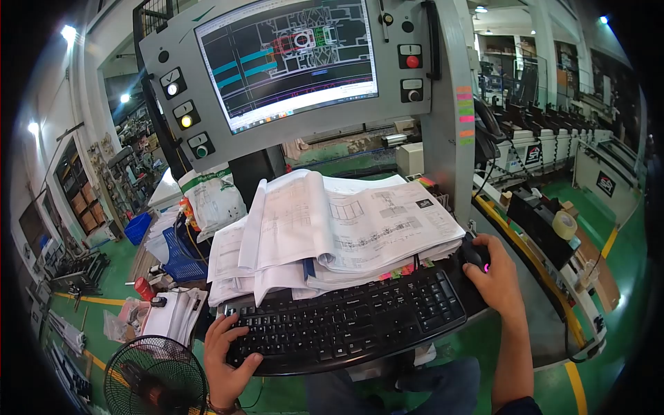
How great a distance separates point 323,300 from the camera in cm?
35.0

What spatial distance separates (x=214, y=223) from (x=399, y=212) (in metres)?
0.598

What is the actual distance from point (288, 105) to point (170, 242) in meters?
0.832

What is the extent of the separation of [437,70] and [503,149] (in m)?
2.150

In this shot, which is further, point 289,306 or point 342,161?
point 342,161

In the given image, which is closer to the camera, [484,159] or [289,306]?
[289,306]

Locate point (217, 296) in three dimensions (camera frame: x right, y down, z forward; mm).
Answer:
(-258, 189, 379)

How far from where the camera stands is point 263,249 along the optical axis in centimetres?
37.7

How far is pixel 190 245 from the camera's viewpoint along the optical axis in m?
0.806

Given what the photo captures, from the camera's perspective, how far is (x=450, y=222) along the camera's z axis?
38.8cm

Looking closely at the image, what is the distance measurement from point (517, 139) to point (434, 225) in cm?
246.3

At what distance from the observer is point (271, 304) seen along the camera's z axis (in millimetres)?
356

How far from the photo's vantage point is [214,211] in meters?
0.655

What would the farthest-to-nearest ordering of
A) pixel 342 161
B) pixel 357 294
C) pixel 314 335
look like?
pixel 342 161
pixel 357 294
pixel 314 335

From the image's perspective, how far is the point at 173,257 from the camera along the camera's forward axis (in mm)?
795

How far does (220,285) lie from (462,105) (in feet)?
2.200

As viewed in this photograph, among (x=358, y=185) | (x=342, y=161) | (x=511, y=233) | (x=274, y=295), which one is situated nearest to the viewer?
(x=274, y=295)

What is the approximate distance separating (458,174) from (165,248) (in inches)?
46.84

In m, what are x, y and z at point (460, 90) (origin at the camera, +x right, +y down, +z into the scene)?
(0.265, -0.255, 0.350)

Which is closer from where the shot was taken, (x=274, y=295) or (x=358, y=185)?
(x=274, y=295)

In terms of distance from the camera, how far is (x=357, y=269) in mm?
344

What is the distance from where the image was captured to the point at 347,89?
0.409 m

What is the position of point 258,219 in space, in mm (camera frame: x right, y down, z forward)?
(-174, 23, 451)
